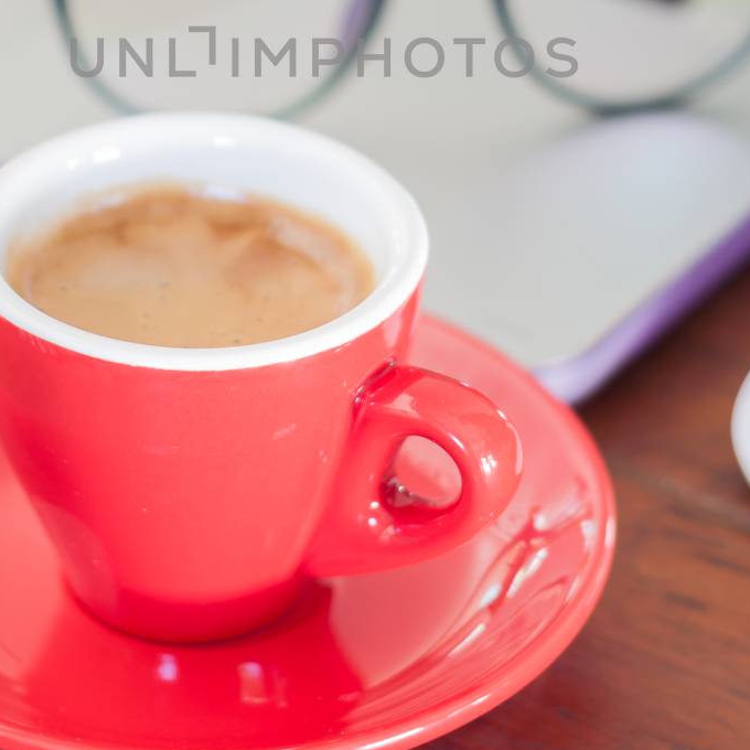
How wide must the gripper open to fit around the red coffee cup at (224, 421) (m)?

0.065 metres.

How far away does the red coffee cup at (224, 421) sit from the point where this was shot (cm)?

35.2 centimetres.

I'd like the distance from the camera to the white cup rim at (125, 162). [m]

0.389 metres.

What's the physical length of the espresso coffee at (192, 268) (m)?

0.050 metres.

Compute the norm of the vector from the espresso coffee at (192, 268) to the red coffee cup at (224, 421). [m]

0.034 metres.

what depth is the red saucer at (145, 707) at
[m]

0.361 metres.

